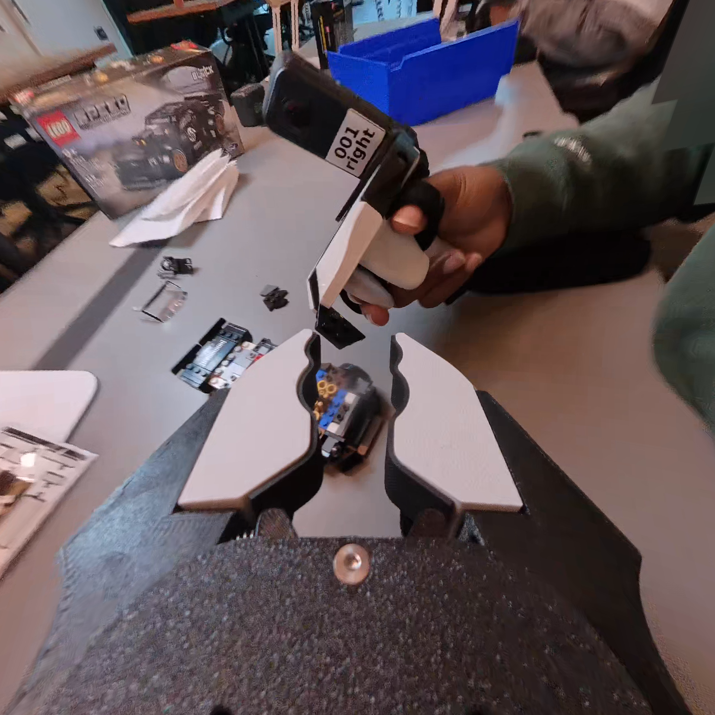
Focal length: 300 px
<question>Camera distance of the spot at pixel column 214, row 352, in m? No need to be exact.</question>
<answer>0.26</answer>
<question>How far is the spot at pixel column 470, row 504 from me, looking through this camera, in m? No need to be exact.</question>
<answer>0.06</answer>
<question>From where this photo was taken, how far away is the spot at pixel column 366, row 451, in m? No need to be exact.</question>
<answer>0.21</answer>
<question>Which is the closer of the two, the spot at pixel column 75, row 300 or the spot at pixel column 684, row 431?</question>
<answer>spot at pixel column 684, row 431</answer>
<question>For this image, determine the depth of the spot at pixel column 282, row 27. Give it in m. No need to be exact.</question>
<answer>2.22</answer>
